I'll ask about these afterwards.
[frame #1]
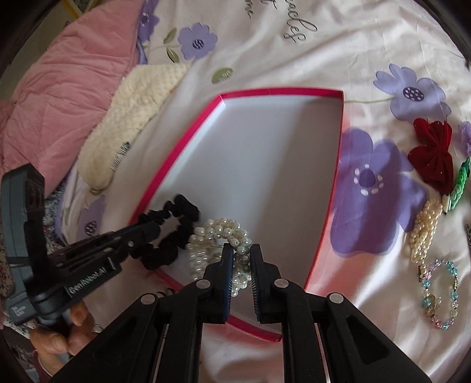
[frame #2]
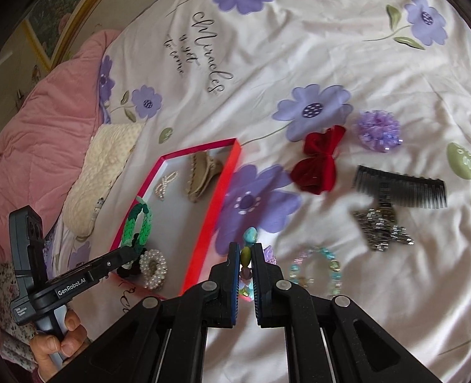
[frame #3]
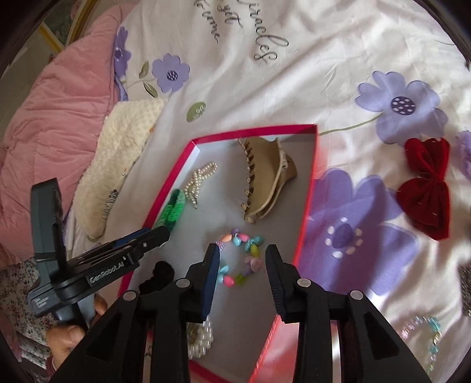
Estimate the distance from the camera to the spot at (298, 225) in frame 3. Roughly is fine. 17 centimetres
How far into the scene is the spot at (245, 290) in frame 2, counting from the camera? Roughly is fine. 12 centimetres
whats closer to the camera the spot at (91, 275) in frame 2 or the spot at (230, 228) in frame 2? the spot at (91, 275) in frame 2
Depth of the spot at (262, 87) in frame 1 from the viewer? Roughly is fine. 27 centimetres
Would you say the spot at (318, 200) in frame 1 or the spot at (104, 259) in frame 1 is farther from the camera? the spot at (318, 200) in frame 1
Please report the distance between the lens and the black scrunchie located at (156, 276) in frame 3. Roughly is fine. 19 centimetres
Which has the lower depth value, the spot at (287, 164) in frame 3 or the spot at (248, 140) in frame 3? the spot at (287, 164) in frame 3
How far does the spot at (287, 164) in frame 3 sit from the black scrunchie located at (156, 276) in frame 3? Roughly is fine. 20 centimetres
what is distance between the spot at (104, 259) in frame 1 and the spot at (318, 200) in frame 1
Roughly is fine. 18 centimetres
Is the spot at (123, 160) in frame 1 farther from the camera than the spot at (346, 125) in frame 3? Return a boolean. true
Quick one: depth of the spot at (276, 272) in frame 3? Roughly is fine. 9 centimetres
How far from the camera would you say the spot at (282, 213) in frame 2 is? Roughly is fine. 24 centimetres
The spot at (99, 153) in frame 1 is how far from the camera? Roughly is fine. 32 centimetres
